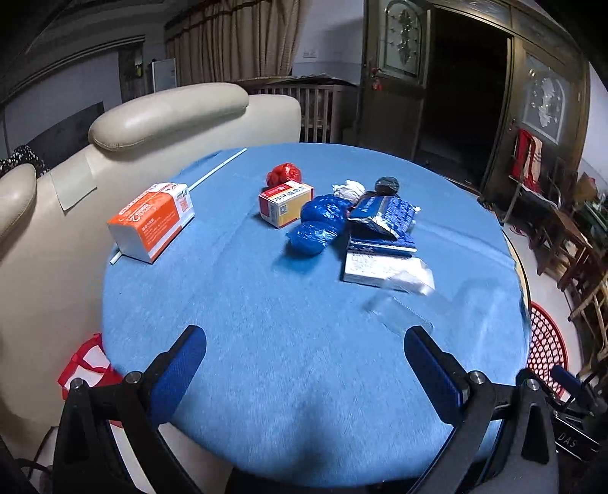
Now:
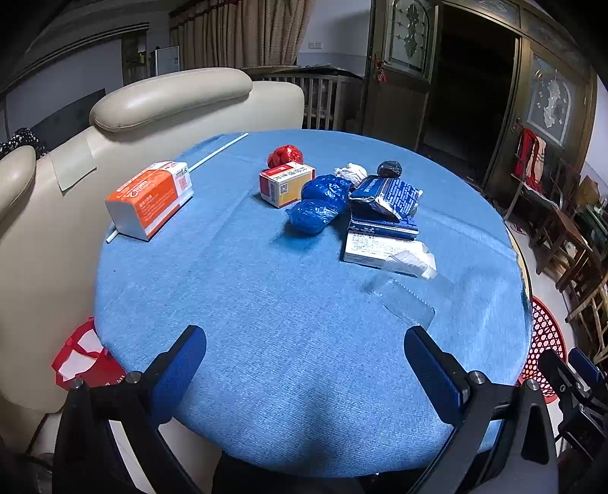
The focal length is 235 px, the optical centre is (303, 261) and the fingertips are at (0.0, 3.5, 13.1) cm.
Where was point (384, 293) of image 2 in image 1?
[383, 311]
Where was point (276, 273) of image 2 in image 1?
[279, 295]
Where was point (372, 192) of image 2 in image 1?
[370, 212]
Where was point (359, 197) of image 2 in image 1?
[357, 217]
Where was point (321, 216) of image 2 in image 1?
[320, 239]
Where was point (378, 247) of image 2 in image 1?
[377, 266]
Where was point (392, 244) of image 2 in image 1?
[390, 263]
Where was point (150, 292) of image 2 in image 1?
[155, 317]
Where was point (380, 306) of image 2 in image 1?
[380, 325]
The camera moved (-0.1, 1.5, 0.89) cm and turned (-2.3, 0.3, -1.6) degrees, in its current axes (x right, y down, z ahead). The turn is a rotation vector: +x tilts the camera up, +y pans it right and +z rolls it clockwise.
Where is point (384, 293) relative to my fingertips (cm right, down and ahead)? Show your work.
Match in image 1: (383, 311)
Lens distortion: too large to triangulate
Depth ≈ 25.0 cm
Right of the camera ≈ 9.1 cm
Down from the camera ≈ 3.6 cm
From the fingertips = (right, down, depth) - fingertips = (9.1, 3.6, 25.0) - (0.0, 3.5, 13.1) = (9.1, 0.1, 11.9) cm
Between the fingers? no
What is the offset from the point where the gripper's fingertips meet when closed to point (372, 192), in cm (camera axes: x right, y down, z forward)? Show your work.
Match in image 1: (370, 212)
Lens distortion: too large to triangulate
Depth ≈ 28.0 cm
Right of the camera ≈ 8.8 cm
Down from the camera ≈ -8.7 cm
From the fingertips = (right, down, depth) - fingertips = (8.8, -8.7, 28.0) - (0.0, 3.5, 13.1) = (8.8, -12.2, 14.9) cm
Between the fingers? no
